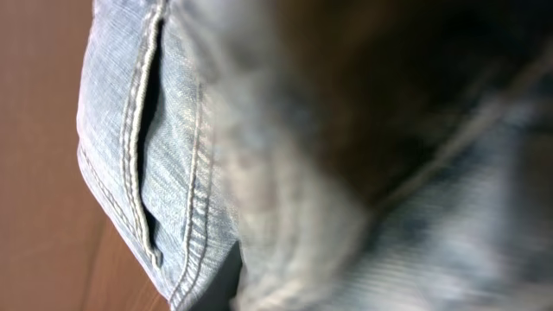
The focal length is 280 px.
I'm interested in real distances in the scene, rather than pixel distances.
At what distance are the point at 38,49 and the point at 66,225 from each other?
0.22 metres

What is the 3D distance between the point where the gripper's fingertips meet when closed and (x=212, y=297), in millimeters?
39

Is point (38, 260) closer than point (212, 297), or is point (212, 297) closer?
point (212, 297)

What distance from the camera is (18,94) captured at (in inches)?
9.29

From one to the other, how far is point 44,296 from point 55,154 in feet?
0.84

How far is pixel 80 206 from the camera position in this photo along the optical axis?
1.129 feet

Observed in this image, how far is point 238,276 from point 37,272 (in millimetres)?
442

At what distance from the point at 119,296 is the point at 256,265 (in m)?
0.34

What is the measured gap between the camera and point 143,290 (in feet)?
0.90

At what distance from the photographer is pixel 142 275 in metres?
0.28

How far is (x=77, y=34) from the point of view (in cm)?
23.6

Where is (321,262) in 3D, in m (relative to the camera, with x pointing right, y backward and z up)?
(0.013, -0.073, -0.028)

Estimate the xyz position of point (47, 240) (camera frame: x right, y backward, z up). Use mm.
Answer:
(-281, -343, -107)

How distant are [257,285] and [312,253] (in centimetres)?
1.6

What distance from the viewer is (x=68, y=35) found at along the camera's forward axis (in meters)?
0.23

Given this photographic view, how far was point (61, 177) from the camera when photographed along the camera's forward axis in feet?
1.00

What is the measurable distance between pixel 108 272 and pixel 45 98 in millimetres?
224

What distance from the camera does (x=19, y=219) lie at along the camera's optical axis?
30.4 centimetres

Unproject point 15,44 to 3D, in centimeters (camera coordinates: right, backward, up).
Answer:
(-20.1, -21.6, 8.5)

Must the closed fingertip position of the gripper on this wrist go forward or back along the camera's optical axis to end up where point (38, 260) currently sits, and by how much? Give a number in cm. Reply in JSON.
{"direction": "forward", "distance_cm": 25.8}

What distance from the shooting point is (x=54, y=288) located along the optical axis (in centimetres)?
40.0
